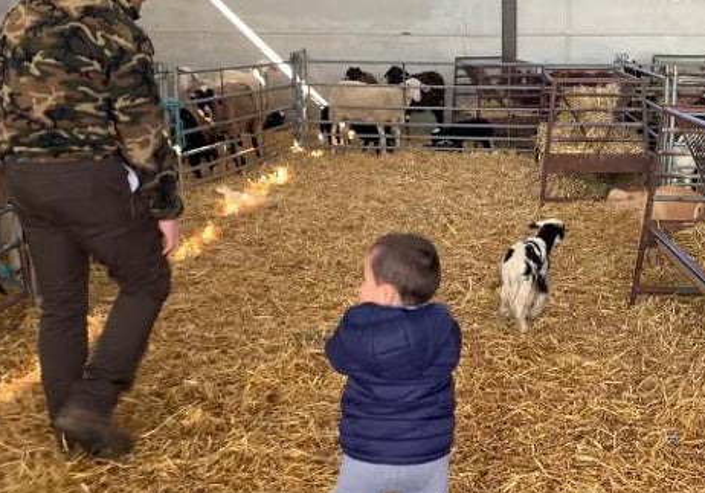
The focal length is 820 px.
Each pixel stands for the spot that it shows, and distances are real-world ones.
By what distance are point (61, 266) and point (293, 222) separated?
15.6 feet

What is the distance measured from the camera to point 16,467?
3.58 meters

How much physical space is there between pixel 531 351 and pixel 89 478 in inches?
100

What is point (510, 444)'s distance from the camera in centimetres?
372

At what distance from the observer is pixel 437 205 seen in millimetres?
8827

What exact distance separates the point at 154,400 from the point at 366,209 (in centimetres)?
474

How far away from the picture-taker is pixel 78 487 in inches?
134

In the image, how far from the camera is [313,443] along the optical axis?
148 inches

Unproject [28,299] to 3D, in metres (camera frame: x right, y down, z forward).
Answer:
(-2.21, 0.37, 5.72)

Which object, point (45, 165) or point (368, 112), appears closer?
point (45, 165)

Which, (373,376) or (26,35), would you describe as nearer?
(373,376)

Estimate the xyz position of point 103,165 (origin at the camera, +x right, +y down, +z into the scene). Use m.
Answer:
(-0.98, -0.32, 3.29)

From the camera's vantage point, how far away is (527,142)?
1238 centimetres

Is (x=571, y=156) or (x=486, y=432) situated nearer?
(x=486, y=432)

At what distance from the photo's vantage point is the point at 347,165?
11.4m

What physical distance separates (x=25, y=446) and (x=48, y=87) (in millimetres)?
1637

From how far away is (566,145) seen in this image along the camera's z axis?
9596 millimetres

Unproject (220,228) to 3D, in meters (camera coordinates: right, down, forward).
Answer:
(-1.26, -0.17, 7.96)

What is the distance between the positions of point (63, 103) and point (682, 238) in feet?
14.2

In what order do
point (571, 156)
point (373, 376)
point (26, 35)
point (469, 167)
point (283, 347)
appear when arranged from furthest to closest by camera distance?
point (469, 167) → point (571, 156) → point (283, 347) → point (26, 35) → point (373, 376)

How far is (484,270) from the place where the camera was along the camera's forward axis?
252 inches

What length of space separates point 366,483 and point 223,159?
26.6ft

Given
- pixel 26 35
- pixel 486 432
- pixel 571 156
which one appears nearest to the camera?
pixel 26 35
